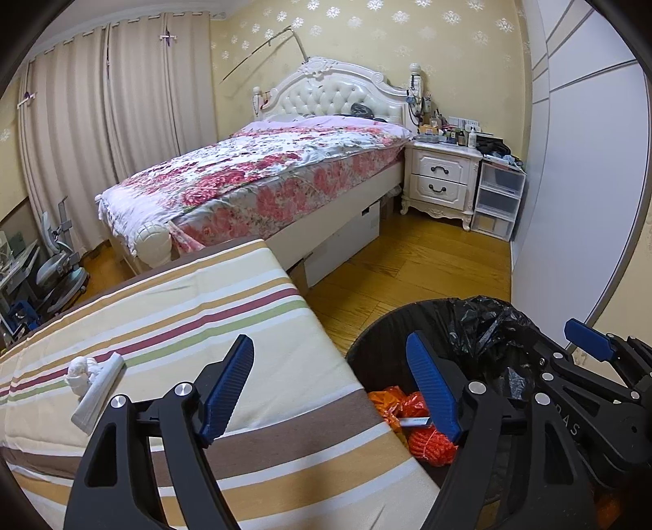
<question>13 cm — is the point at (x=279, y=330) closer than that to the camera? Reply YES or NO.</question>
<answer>NO</answer>
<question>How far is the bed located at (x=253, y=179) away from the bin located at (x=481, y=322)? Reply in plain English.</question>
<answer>The distance of the bed located at (x=253, y=179) from the bin located at (x=481, y=322) is about 68.4 cm.</answer>
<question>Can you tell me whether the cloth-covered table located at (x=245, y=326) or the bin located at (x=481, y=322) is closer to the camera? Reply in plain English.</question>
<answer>The cloth-covered table located at (x=245, y=326) and the bin located at (x=481, y=322) differ in depth, and the closer of them is the cloth-covered table.</answer>
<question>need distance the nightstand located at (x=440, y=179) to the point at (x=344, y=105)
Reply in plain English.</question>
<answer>The Euclidean distance from the nightstand located at (x=440, y=179) to the point at (x=344, y=105) measures 111.1 cm.</answer>
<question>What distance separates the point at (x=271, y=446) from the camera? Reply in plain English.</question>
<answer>From where the picture was taken, the point at (x=271, y=446) is about 12.8 cm away.</answer>
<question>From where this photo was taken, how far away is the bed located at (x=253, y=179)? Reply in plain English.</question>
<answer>The camera is separated from the bed located at (x=253, y=179) by 68.8 cm.</answer>
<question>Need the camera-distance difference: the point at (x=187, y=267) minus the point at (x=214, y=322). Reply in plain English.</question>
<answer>Subtracting the depth of the point at (x=214, y=322) from that of the point at (x=187, y=267) gives 8.1 cm.</answer>
